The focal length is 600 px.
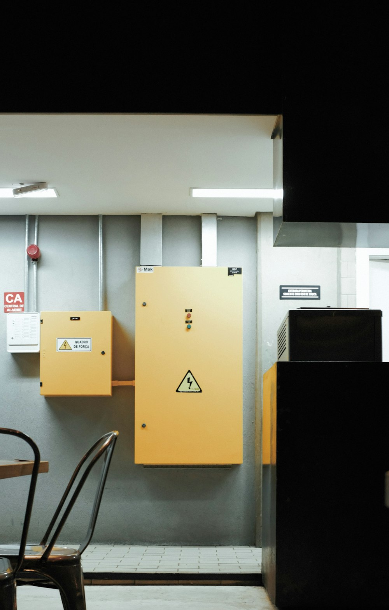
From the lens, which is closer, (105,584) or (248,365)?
(105,584)

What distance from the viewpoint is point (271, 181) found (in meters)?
4.10

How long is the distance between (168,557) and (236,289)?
6.47ft

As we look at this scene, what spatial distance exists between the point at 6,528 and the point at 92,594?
1410 millimetres

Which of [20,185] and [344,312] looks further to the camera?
[20,185]

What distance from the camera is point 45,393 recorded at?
14.8ft

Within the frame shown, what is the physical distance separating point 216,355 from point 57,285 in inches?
56.4

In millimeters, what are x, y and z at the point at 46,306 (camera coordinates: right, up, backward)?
(-1198, -14, -4855)

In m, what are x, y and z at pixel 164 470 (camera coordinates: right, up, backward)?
(-0.23, -1.29, -4.69)

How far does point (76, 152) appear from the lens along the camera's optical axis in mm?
3607

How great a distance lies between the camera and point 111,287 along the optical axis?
4898mm

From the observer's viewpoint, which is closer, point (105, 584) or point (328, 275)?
point (105, 584)

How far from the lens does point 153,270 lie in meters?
4.59

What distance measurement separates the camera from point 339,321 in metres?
3.03

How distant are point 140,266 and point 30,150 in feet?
4.65

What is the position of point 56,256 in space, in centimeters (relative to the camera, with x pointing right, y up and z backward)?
(-112, 39, -491)

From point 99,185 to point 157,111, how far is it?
1.24 metres

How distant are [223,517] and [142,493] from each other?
65cm

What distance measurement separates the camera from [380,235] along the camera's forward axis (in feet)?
10.8

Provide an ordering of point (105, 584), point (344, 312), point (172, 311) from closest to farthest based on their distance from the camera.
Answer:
1. point (344, 312)
2. point (105, 584)
3. point (172, 311)

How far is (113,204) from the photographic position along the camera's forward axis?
464 centimetres

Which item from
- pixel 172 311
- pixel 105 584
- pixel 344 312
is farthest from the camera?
pixel 172 311

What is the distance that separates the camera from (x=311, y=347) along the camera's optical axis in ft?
9.97
